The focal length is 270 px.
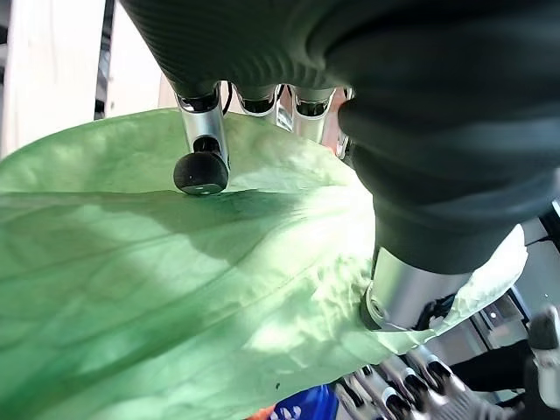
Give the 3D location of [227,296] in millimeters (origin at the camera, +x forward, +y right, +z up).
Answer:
(102, -22, -26)

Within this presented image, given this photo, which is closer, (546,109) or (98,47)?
(546,109)

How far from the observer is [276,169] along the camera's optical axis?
0.14 meters

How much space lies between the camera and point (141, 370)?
0.304ft

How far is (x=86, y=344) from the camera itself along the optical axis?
0.303 ft

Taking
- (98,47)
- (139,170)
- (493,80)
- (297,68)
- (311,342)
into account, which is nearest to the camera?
(493,80)

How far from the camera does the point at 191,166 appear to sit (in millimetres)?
115

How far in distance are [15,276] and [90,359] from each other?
0.04m

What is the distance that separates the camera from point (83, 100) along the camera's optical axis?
213 millimetres

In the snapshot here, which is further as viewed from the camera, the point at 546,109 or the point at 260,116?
the point at 260,116

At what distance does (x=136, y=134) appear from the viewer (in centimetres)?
14.0

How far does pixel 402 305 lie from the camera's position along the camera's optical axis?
0.08 metres

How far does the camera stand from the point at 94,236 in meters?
0.11

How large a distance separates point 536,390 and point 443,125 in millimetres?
186

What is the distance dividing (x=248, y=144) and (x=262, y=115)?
18 mm

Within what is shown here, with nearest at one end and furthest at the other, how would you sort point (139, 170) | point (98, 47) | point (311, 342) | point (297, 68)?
point (297, 68)
point (311, 342)
point (139, 170)
point (98, 47)

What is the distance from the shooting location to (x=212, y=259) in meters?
0.11

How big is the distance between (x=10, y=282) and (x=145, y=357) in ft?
0.18

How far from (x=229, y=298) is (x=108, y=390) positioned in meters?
0.05

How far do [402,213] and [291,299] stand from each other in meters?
0.06

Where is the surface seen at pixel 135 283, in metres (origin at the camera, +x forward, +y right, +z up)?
(0.101, -0.055, -0.021)

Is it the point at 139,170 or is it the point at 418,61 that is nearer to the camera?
the point at 418,61

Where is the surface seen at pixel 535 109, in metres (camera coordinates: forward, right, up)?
(0.043, 0.040, 0.018)
